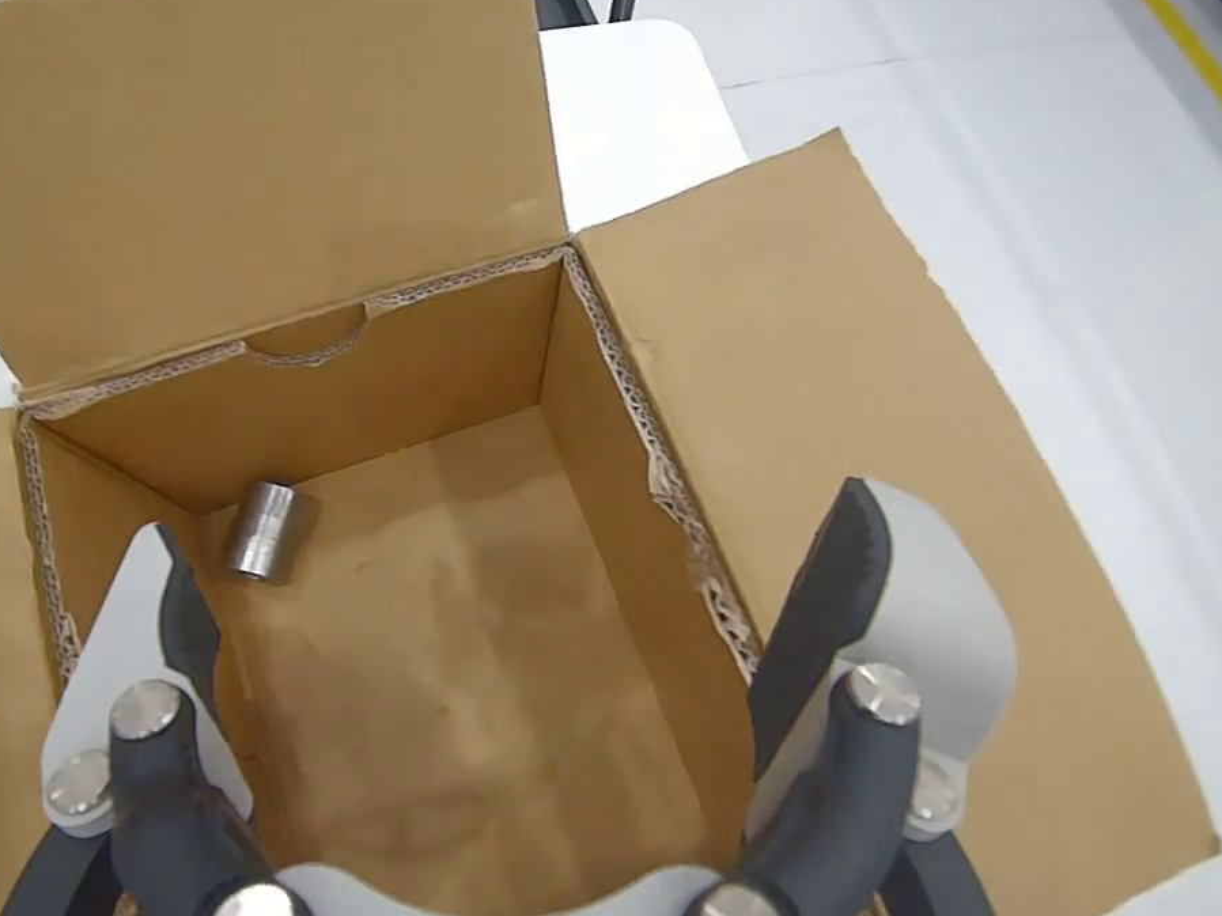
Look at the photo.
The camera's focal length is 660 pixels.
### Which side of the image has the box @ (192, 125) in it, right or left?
Left

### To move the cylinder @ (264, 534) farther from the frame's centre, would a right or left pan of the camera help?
Right

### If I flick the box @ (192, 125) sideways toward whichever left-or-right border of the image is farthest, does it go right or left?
Right

